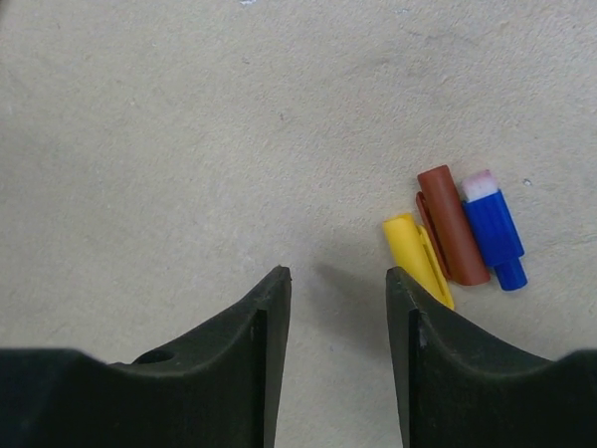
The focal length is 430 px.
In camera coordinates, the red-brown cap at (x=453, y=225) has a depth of 14.0 cm.
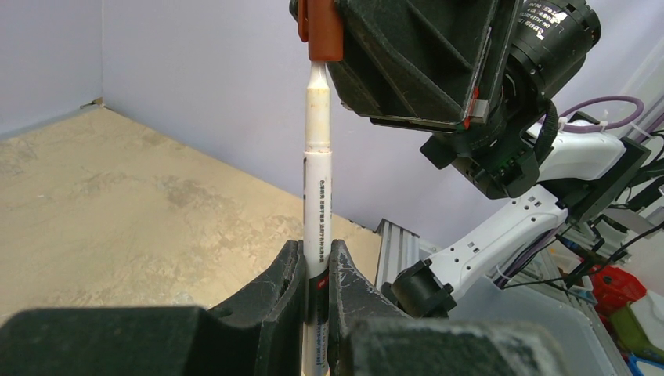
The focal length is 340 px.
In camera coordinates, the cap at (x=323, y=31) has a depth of 10.2 cm.
